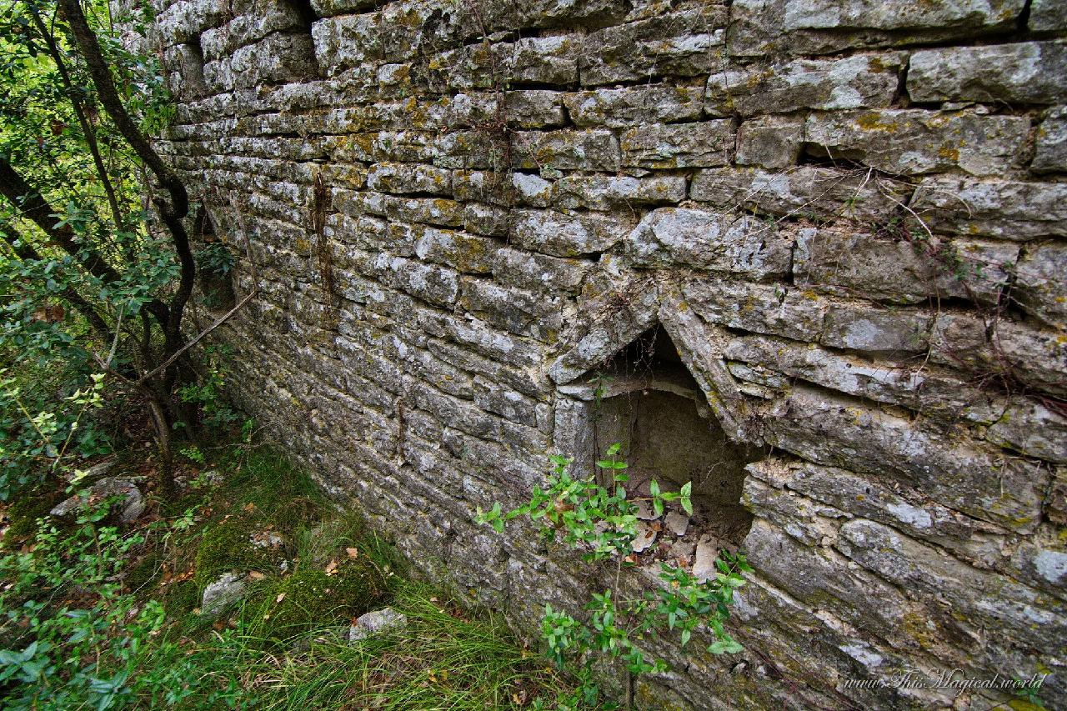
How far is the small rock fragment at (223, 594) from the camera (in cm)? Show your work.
Endpoints: (200, 610), (244, 579)
Actual span ≈ 32.6 cm
Span in the image = √((244 - 200)² + (610 - 579)²) = 54 px
Focal length ≈ 530 px
Distance from the camera = focal length · actual span / span in the image = 530 · 32.6 / 54 = 320.0 cm
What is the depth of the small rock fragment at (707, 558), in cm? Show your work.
Endpoints: (708, 534), (701, 582)
Actual span ≈ 19.9 cm
Span in the image = √((708 - 701)² + (582 - 534)²) = 49 px
Distance from the camera = focal length · actual span / span in the image = 530 · 19.9 / 49 = 215.2 cm
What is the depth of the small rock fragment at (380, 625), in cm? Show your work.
Endpoints: (349, 632), (406, 617)
Actual span ≈ 33.1 cm
Span in the image = √((406 - 349)² + (632 - 617)²) = 59 px
Distance from the camera = focal length · actual span / span in the image = 530 · 33.1 / 59 = 297.3 cm
